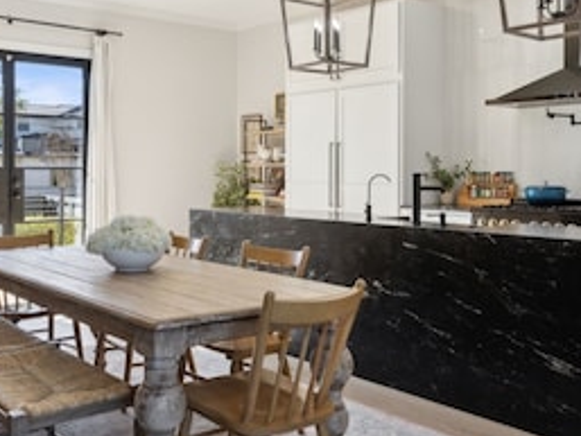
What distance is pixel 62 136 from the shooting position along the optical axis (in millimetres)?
6836

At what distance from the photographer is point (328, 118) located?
20.7 feet

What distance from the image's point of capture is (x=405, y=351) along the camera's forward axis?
12.2 feet

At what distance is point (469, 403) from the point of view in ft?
11.4

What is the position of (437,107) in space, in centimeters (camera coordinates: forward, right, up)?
(604, 120, 93)

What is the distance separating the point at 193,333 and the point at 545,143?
415 cm

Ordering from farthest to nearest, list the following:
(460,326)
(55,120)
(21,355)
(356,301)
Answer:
(55,120), (460,326), (21,355), (356,301)

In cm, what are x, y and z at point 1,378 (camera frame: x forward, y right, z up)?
(230, -96, -53)

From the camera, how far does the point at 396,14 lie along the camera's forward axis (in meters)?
5.73

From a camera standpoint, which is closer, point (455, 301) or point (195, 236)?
point (455, 301)

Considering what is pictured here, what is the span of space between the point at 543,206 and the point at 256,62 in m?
3.86

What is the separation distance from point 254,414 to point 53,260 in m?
1.43

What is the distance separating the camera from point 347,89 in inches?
241

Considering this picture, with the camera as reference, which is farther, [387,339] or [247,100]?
[247,100]

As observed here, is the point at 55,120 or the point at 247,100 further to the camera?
the point at 247,100

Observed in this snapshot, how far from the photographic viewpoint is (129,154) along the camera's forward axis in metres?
7.28

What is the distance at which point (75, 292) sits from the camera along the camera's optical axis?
2.41 metres

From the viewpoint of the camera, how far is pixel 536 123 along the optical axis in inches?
219

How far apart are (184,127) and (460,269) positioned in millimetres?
4883

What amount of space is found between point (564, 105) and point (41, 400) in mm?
4491

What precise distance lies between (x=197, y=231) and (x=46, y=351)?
2.41m

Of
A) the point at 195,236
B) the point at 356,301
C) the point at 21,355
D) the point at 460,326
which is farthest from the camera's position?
the point at 195,236

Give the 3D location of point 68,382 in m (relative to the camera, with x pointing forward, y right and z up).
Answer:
(2.28, -0.72, -0.53)
